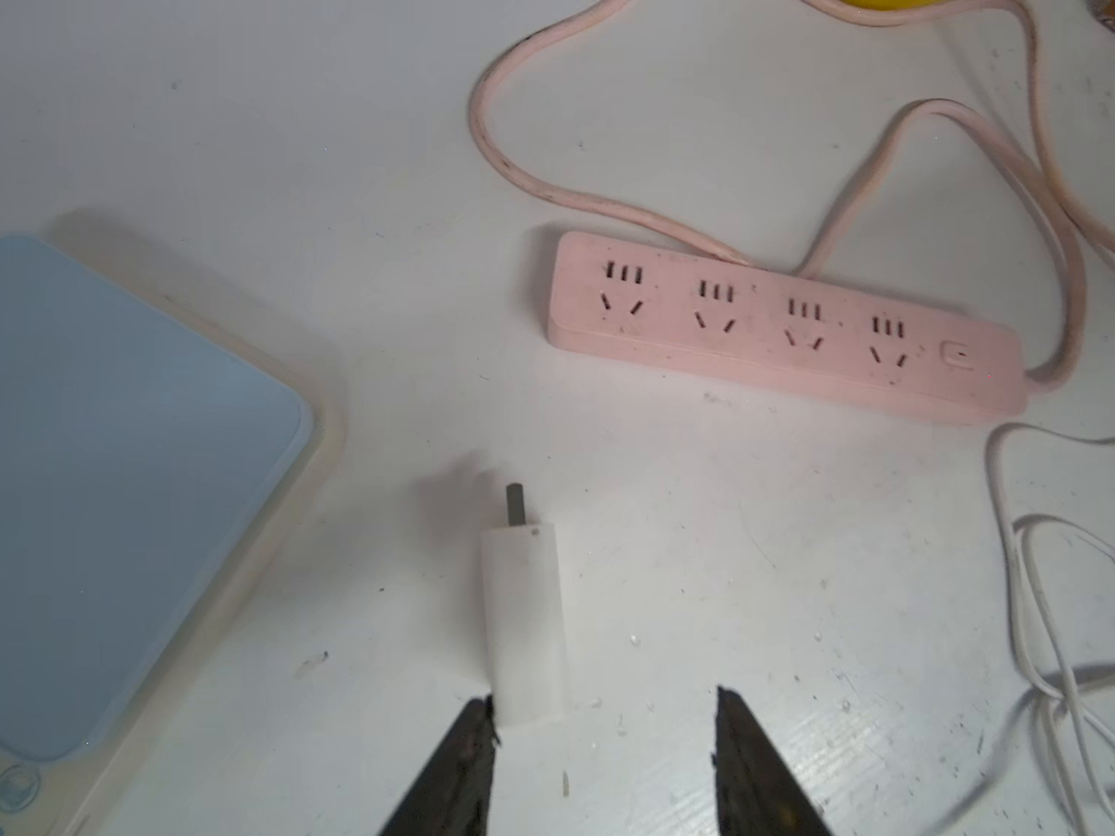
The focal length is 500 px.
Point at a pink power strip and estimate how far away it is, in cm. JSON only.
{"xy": [645, 305], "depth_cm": 21.5}
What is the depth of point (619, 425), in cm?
23.1
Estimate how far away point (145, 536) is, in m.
0.164
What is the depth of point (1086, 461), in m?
0.270
